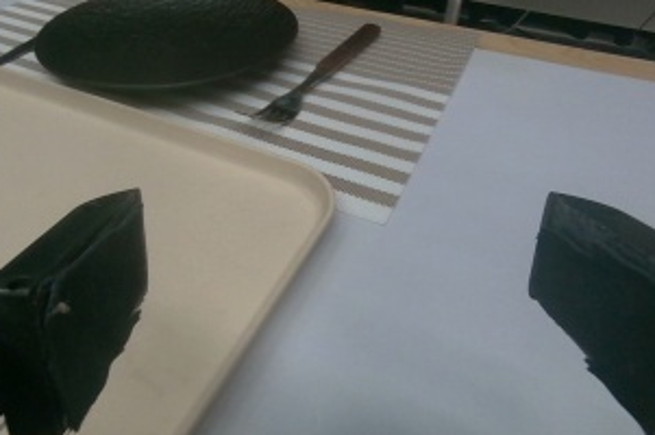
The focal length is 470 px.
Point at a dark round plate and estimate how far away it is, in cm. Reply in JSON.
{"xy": [168, 35], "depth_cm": 40.9}
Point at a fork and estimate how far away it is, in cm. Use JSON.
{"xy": [279, 112], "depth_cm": 32.6}
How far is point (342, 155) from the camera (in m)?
0.291
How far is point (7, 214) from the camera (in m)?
0.247
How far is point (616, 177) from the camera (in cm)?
27.7
